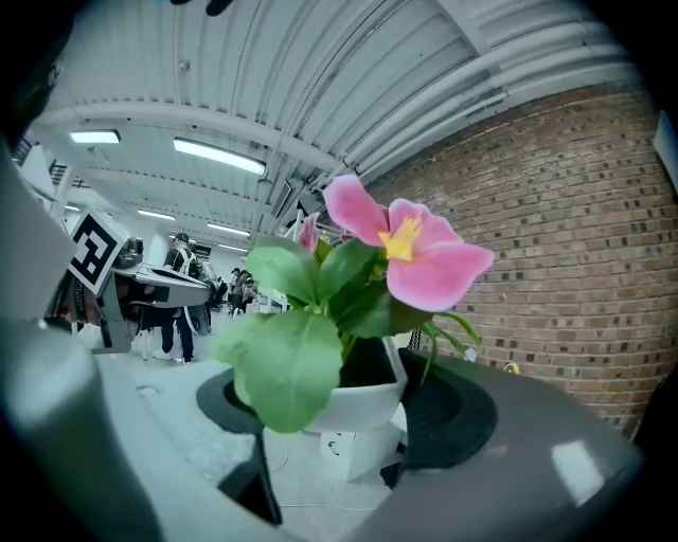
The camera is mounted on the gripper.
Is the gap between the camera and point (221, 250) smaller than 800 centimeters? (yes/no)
Yes.
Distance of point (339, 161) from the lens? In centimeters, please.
193.8 centimeters.
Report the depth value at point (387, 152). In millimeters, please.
1312 millimeters.
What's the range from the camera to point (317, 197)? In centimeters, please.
233.5 centimeters.
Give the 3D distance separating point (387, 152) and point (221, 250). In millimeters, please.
6079 millimeters.
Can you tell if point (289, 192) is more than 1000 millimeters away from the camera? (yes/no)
Yes.
